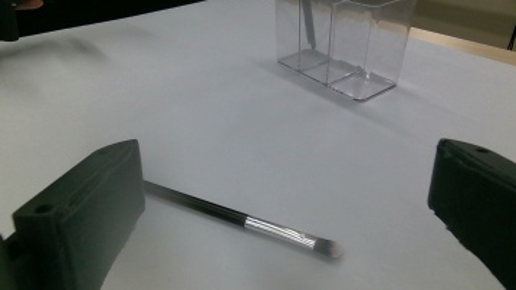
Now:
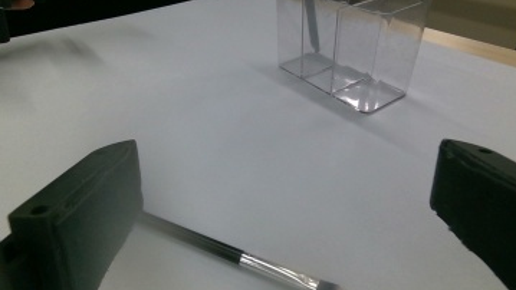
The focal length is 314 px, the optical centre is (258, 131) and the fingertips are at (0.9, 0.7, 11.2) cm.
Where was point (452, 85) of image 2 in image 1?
[440, 76]
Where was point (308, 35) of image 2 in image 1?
[305, 33]
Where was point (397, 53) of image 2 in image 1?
[387, 48]
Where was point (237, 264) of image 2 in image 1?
[243, 227]
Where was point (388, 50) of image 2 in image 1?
[379, 45]
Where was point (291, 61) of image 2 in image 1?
[289, 56]
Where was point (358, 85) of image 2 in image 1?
[351, 77]
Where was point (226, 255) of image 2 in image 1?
[232, 219]
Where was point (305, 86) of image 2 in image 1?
[302, 79]
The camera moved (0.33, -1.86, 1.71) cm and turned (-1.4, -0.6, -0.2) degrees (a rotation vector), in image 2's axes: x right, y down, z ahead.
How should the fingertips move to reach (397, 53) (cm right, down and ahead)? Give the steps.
Same point in image 1: (387, 48)
Lens distortion: small, but the parallax is too slight for a reliable depth
Depth: about 24.3 cm
Right of the camera: about 10.9 cm
Down from the camera: about -6.1 cm
From the fingertips = (right, down, depth) - fingertips = (10.9, -6.1, 24.3) - (0.9, 0.7, 11.2) = (10.0, -6.8, 13.1) cm
Between the fingers? no
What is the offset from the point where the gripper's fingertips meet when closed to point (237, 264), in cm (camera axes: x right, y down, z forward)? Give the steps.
Same point in image 1: (243, 227)
Lens distortion: small
With the camera's turn undone = (243, 227) rotated by (1.4, 0.6, 0.2) degrees = (246, 219)
Parallax in y = 219 - 264 = -45 px
Pixels from centre = 219 - 131 = 88 px
Depth = (focal length * move down - pixels from centre * move ahead) / parallax = (314 * (-1.86) - 88 * 1.71) / (-45) = (-584.04 - 150.48) / (-45) = -734.52 / (-45) = 16.3 cm
Right of the camera = (x - centre x) * depth / focal length = (237 - 258) * 16.3 / 314 = -1.1 cm
Down from the camera = (y - centre y) * depth / focal length = (264 - 131) * 16.3 / 314 = 6.9 cm
From the fingertips = (right, down, depth) - fingertips = (-1.1, 6.9, 16.3) - (0.9, 0.7, 11.2) = (-2.0, 6.2, 5.1) cm
Between the fingers? no
